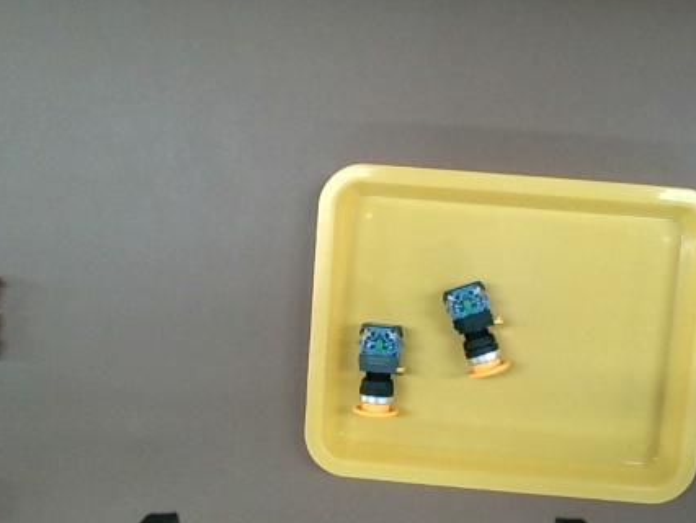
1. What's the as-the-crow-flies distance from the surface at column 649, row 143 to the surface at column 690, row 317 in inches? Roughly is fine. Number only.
6
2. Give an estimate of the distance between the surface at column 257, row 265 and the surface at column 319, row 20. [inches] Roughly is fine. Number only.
9
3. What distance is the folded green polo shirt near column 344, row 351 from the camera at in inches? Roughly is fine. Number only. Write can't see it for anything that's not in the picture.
can't see it
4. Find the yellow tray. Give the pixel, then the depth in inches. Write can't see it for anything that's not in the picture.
column 657, row 448, 20 inches
